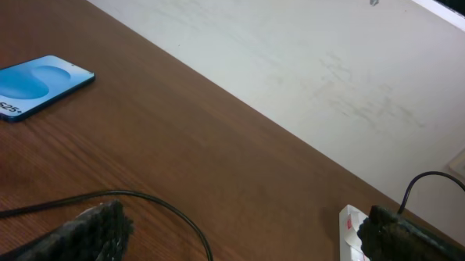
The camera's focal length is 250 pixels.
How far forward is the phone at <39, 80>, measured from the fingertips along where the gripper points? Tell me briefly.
0.258 meters forward.

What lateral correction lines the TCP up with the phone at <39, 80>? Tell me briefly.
Maybe 0.283 meters left.

